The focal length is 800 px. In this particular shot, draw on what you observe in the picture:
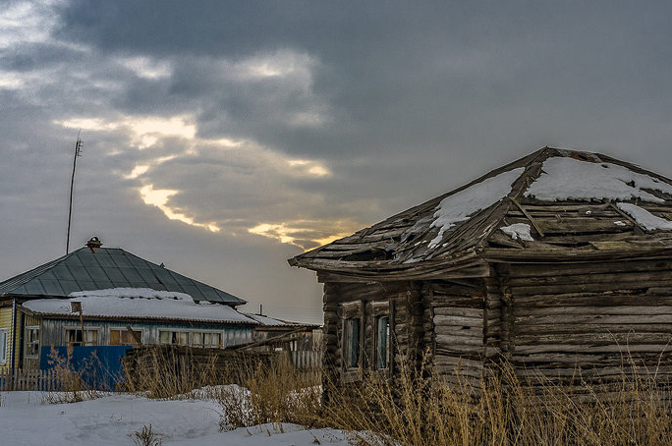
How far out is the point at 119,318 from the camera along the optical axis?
28.3m

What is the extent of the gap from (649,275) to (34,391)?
16.8 m

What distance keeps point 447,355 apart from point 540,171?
13.5 ft

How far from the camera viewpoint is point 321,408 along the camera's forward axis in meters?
14.0

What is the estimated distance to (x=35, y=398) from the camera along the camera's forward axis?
68.1 ft

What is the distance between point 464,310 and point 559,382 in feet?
5.58

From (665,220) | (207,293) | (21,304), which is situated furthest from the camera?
(207,293)

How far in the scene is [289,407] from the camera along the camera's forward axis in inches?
558

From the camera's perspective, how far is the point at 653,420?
8942 millimetres

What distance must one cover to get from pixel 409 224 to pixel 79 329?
1647 centimetres

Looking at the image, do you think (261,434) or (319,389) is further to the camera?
(319,389)

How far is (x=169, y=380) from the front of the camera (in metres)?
20.1

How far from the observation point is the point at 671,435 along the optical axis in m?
8.68

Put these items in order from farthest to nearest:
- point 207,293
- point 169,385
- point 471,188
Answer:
1. point 207,293
2. point 169,385
3. point 471,188

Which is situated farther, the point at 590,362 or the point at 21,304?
the point at 21,304

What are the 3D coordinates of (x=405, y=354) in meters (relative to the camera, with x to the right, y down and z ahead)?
(1.11, 2.08, 12.70)

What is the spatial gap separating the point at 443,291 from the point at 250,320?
19764 millimetres

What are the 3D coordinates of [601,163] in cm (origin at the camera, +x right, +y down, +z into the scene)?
(507, -113, 1482)

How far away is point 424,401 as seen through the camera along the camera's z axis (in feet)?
38.2

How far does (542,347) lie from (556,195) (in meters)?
3.01

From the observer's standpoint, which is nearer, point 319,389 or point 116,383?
point 319,389

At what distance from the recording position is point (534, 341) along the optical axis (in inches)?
439

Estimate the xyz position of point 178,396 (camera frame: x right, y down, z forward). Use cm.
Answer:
(-373, 412, 1958)
